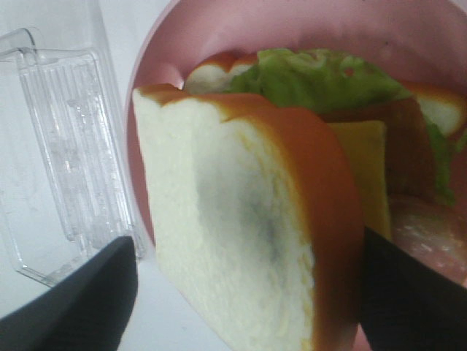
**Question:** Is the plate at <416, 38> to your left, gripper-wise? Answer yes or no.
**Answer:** No

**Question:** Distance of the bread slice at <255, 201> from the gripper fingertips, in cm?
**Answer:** Approximately 3.1 centimetres

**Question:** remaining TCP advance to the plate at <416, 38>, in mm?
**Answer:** Approximately 51 millimetres

